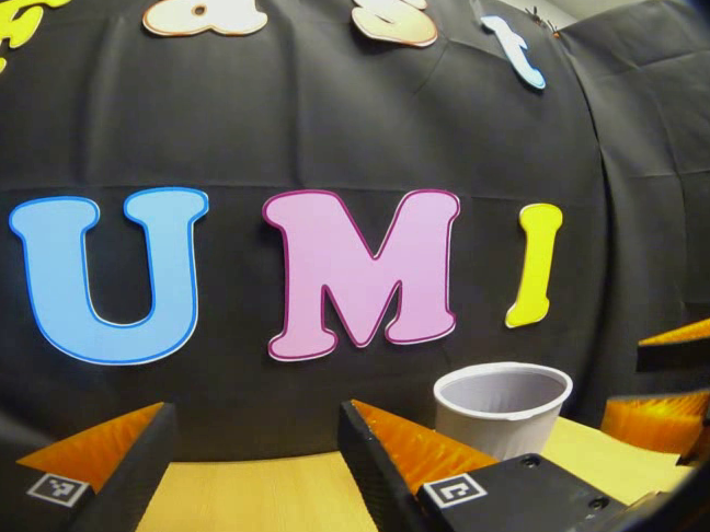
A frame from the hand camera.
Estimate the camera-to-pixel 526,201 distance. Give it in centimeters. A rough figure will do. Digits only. 71
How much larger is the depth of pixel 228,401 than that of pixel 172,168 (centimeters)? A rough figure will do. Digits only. 8
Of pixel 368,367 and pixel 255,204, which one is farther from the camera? pixel 368,367
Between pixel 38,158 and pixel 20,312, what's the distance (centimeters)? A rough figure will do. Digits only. 31
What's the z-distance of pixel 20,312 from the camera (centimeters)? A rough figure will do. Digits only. 38
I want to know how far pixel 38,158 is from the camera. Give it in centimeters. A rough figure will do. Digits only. 37
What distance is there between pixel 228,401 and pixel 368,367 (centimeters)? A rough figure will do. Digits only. 26
